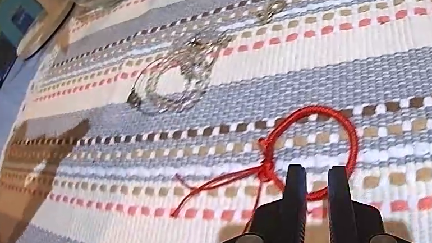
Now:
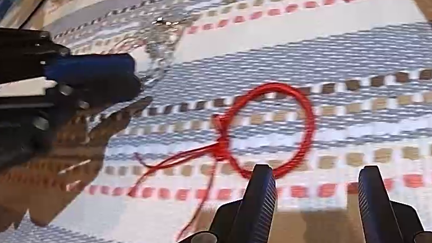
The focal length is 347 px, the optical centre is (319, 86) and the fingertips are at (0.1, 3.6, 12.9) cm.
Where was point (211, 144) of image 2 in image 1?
[254, 166]
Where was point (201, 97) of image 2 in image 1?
[242, 119]
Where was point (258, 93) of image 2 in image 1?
[300, 115]
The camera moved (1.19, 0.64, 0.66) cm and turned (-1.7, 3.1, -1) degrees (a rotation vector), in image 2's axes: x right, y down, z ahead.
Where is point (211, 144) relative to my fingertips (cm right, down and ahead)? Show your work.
In image 1: (254, 166)
Lens distortion: too large to triangulate
Depth ~ 17.8 cm
Right of the camera ~ -5.8 cm
Down from the camera ~ 3.1 cm
From the fingertips = (right, down, depth) - fingertips = (-5.8, 3.1, 17.8) - (0.1, 3.6, 12.9) = (-5.9, -0.5, 4.9) cm
Between the fingers? no
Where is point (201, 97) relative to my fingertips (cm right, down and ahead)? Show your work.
In image 1: (242, 119)
Lens distortion: too large to triangulate
Depth ~ 19.9 cm
Right of the camera ~ -7.1 cm
Down from the camera ~ 0.7 cm
From the fingertips = (right, down, depth) - fingertips = (-7.1, 0.7, 19.9) - (0.1, 3.6, 12.9) = (-7.2, -2.9, 7.0) cm
Between the fingers? no
